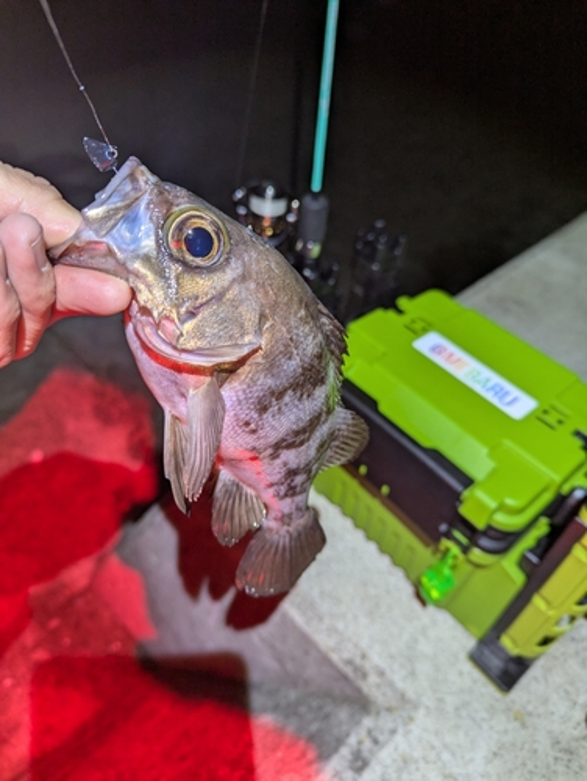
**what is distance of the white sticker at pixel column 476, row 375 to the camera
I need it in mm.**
887 mm

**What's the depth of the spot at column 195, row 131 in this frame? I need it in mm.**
932 mm

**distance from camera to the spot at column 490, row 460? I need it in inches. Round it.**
32 in

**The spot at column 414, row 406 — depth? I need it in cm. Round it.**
86 cm

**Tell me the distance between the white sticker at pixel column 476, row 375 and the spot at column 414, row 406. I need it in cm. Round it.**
8 cm

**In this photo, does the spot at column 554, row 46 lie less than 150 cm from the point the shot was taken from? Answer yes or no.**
Yes

